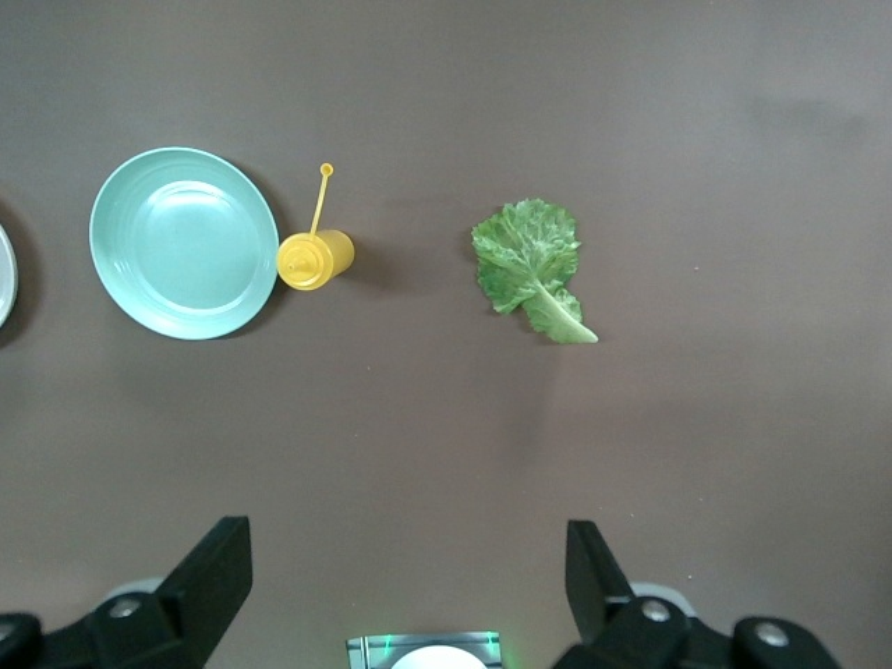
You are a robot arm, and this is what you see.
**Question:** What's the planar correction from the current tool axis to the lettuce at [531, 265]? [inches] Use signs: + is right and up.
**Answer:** [4.0, 3.4]

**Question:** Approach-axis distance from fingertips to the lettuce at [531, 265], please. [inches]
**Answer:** 16.5

